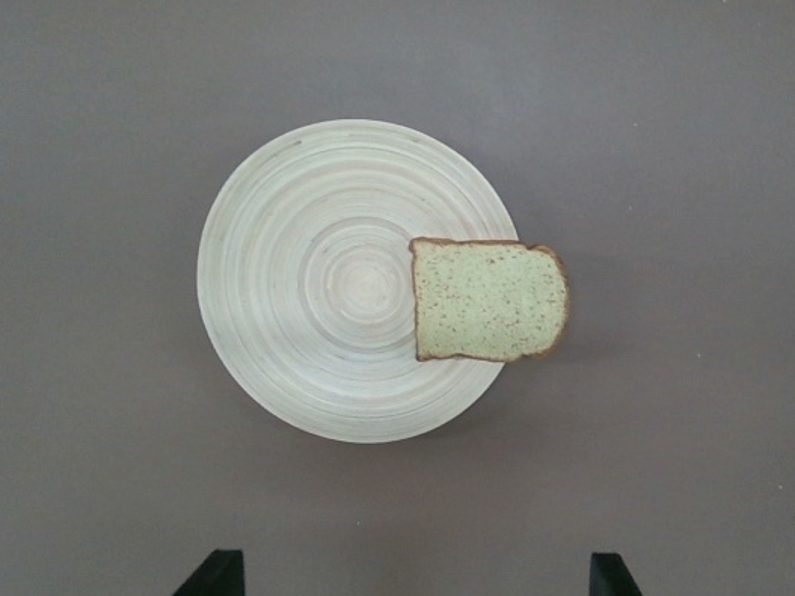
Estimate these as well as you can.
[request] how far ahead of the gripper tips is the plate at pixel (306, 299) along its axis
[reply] 401mm.
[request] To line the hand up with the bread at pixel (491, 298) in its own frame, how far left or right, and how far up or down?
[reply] Right 40mm; up 71mm.
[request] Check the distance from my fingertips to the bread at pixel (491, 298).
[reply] 373mm.
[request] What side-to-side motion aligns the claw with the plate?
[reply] Left 134mm.
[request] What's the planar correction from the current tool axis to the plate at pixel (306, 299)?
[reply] Left 134mm; up 69mm.
